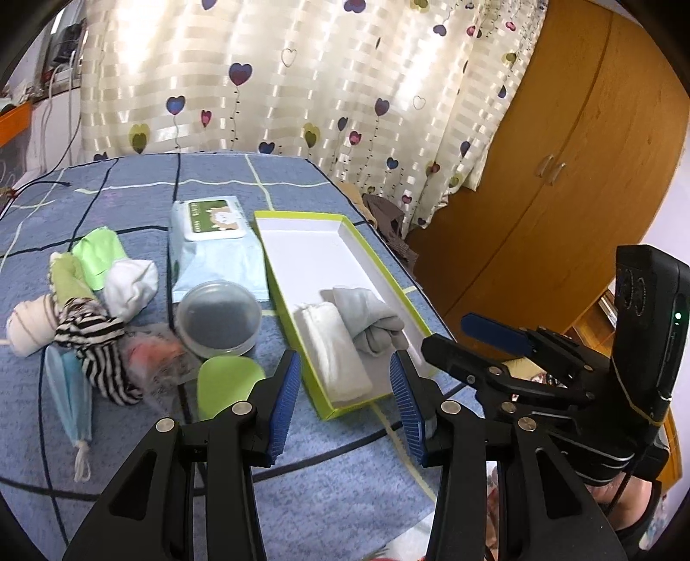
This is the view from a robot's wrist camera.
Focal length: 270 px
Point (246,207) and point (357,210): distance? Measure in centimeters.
21.1 centimeters.
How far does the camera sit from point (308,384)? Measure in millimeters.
226 millimeters.
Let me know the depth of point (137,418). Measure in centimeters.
14.9 centimeters.
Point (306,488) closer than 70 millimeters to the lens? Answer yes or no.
No.
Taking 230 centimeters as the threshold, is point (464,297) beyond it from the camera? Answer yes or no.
No.
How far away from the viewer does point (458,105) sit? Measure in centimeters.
70.9 centimeters.
